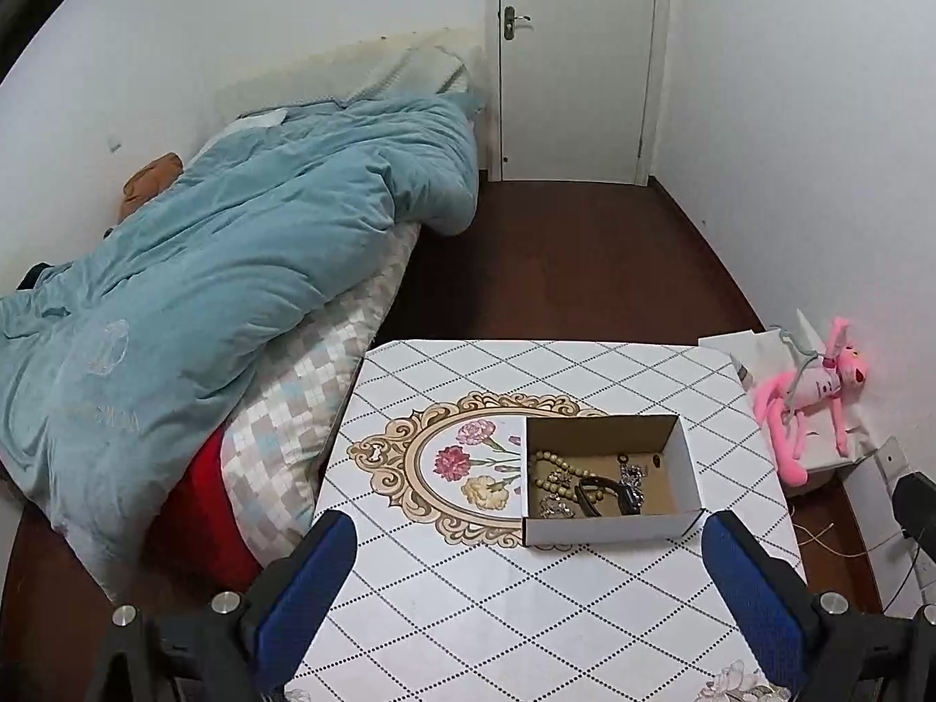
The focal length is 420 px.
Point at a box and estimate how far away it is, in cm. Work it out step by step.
Location: (592, 442)
Edge pixels: (611, 415), (613, 542)
Size in the image = sqrt((613 - 611)**2 + (542 - 415)**2) = 127 px
Actual size ~ 13.9 cm
Distance = focal length * actual size / size in the image = 420 * 13.9 / 127 = 46.0 cm
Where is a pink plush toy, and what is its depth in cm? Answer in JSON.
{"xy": [840, 371], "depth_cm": 78.2}
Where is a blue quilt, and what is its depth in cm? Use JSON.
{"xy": [192, 318], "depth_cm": 41.2}
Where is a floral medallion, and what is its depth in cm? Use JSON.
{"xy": [448, 463], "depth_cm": 49.3}
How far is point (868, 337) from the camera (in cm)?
74.6
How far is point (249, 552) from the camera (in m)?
0.458
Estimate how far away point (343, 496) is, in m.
0.455
